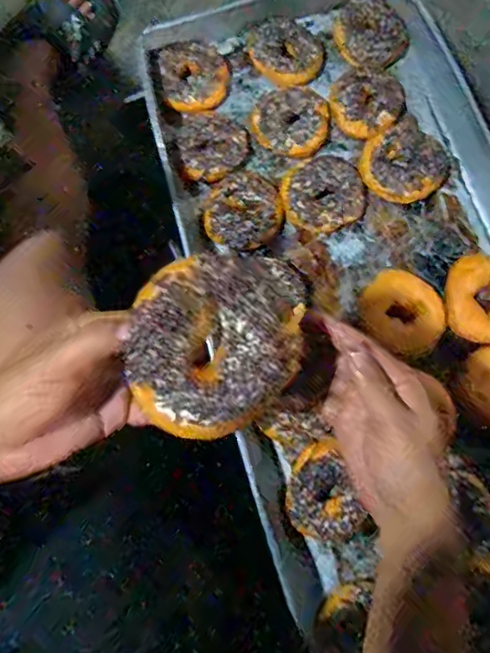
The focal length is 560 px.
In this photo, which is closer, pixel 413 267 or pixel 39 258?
pixel 39 258

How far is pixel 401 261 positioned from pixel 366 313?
8.4 cm

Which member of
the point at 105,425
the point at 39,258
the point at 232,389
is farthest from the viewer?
the point at 39,258

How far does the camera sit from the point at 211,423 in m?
0.333

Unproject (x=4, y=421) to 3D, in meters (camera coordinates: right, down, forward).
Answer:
(-0.134, 0.050, 0.340)

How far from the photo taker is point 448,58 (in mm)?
662

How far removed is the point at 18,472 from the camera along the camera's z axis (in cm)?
35.8

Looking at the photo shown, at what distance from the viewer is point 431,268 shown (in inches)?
26.36

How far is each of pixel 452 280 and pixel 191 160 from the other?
0.347 metres

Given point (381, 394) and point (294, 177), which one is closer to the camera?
point (381, 394)

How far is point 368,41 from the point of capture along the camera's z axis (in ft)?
2.231

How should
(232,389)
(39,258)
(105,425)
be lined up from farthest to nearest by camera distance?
(39,258)
(105,425)
(232,389)

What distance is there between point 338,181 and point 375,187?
4.6 cm

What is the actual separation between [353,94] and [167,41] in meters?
0.250

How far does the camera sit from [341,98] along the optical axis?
0.670m

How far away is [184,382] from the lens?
0.327 meters

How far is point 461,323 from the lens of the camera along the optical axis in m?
0.646

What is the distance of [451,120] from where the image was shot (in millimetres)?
685

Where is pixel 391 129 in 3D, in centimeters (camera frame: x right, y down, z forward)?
(18.6, -24.9, 66.4)

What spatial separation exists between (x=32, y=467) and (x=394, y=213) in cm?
50.4

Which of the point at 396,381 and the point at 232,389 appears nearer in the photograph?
the point at 232,389

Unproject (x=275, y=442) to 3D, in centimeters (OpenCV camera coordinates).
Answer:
(3.6, 12.6, 66.5)

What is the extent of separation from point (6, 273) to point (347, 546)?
434 millimetres
